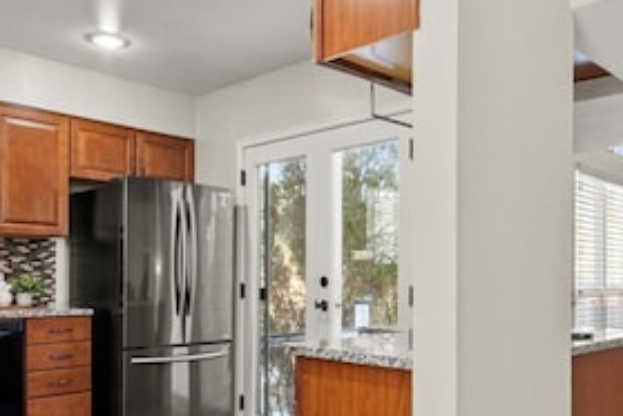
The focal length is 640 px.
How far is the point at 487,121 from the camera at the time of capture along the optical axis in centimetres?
145

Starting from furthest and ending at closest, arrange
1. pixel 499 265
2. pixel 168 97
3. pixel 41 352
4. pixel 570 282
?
pixel 168 97 → pixel 41 352 → pixel 570 282 → pixel 499 265

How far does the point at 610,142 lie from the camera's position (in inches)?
126

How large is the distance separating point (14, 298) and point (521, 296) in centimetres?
378

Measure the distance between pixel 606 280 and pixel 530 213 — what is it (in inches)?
134

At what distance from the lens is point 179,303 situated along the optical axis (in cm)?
420

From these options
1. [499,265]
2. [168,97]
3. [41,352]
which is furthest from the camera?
[168,97]

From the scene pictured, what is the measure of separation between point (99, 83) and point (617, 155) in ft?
12.3

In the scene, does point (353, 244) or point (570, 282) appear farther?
point (353, 244)

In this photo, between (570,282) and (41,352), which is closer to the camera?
(570,282)

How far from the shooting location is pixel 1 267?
173 inches

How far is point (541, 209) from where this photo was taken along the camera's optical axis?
1660mm

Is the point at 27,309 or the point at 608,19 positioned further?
the point at 27,309

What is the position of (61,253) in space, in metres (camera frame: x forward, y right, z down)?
(4.59, -1.71, 0.34)

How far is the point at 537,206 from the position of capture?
5.38 ft

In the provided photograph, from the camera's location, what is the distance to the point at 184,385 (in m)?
4.16

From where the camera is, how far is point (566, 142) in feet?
5.96

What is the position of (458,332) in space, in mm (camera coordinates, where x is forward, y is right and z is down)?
(1301, 312, 263)

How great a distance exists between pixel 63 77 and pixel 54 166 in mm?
588

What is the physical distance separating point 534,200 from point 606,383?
84 cm

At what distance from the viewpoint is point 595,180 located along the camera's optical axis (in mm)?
4493

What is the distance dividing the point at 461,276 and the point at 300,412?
830 mm

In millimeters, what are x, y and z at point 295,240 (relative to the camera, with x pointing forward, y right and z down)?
(4340, -91, 236)
